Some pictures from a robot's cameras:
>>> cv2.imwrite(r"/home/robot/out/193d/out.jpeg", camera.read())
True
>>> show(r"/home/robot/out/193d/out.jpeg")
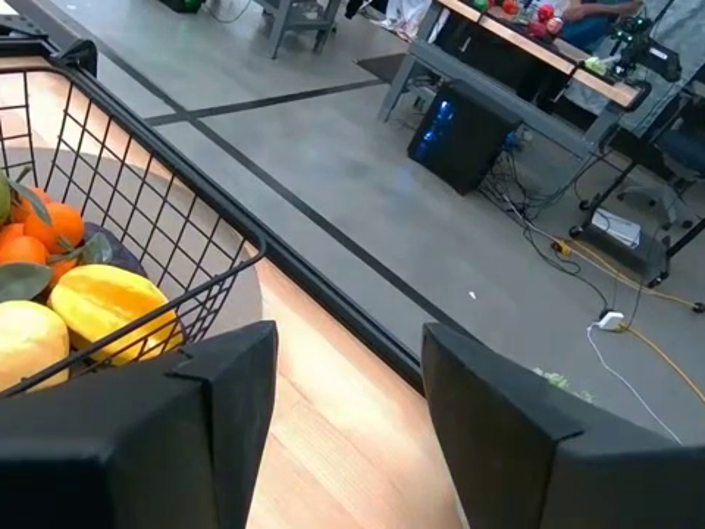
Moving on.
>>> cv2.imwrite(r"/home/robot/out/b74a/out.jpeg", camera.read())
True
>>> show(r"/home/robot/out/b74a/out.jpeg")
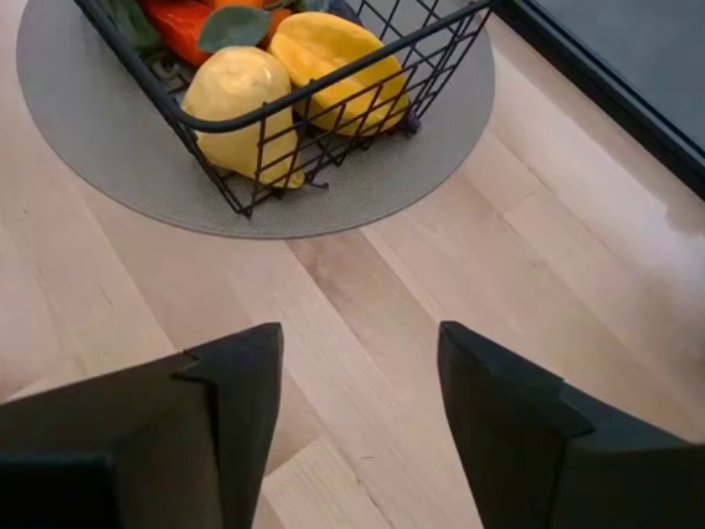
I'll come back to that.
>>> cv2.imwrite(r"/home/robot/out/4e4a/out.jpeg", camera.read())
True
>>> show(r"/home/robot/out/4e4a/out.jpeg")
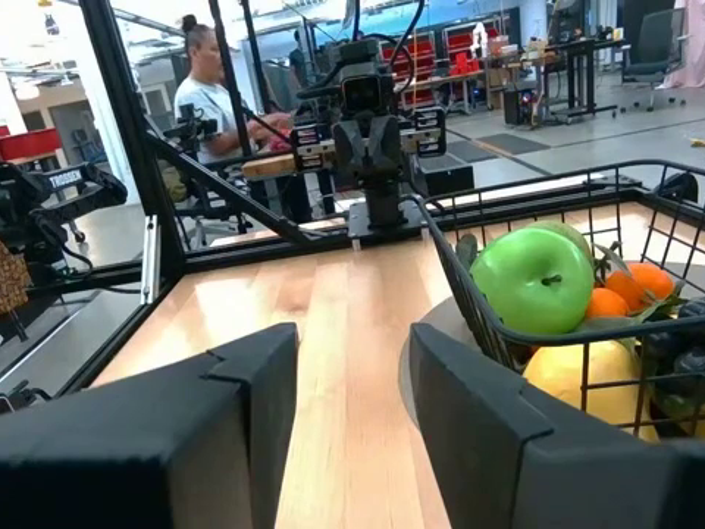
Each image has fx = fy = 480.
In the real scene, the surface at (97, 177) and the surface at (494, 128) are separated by 5.0 metres, point to point.
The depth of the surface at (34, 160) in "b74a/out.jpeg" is 0.3 metres.
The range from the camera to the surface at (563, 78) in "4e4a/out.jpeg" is 5.2 metres.
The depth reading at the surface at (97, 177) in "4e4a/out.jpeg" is 0.9 metres.
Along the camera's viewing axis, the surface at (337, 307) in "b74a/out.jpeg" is 0.3 metres out.
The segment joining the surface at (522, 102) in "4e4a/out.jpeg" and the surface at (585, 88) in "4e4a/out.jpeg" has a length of 0.7 metres.
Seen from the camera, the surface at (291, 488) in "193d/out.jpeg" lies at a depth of 0.3 metres.
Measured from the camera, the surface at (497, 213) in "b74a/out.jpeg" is 0.3 metres away.
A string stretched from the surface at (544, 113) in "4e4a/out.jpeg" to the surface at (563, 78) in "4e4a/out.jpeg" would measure 0.5 metres.
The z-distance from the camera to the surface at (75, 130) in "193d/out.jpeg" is 0.5 metres.
